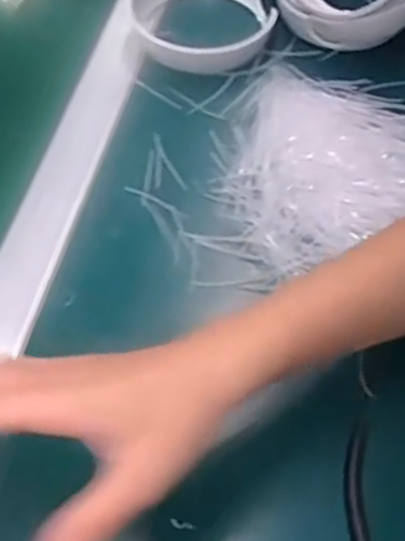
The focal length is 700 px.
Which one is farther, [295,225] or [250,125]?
[250,125]

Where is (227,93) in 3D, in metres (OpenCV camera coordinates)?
(0.020, -0.138, 0.548)

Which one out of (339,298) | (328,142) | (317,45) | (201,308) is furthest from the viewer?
(317,45)

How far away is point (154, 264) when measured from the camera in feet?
1.512

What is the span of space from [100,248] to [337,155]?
0.583ft

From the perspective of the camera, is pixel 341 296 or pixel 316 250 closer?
pixel 341 296

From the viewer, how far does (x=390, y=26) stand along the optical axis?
54.6 cm

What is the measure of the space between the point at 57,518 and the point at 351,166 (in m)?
0.313

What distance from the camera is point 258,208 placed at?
48.0cm

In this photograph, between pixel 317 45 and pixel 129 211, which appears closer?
pixel 129 211

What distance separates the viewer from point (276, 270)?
0.454 meters

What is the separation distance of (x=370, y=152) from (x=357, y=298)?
7.50 inches

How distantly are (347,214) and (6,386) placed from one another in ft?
0.867

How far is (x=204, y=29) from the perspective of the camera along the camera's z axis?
61.2 centimetres

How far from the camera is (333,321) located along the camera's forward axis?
13.11 inches

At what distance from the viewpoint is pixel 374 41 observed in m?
0.566

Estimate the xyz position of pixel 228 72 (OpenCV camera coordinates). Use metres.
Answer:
(0.021, -0.158, 0.563)

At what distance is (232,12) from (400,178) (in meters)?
0.231

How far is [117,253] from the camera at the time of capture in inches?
18.22

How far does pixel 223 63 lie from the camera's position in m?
0.554

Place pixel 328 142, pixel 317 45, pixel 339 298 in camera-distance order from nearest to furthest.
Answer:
pixel 339 298, pixel 328 142, pixel 317 45

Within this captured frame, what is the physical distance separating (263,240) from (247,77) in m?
0.167

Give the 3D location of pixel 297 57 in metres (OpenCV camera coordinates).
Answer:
(0.078, -0.174, 0.573)
